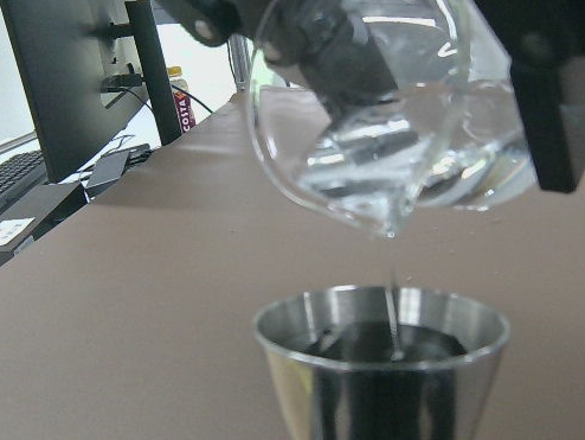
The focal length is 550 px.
The estimated depth of the spot at 454,174 from the camera is 12.4 centimetres.
The distance from the camera to the steel cup @ 380,377 is 13.8 centimetres.
Of the spot at 460,388 and the spot at 216,320, the one sitting further away is the spot at 216,320.
The distance between the lens and the spot at 490,410 is 35.7 centimetres.
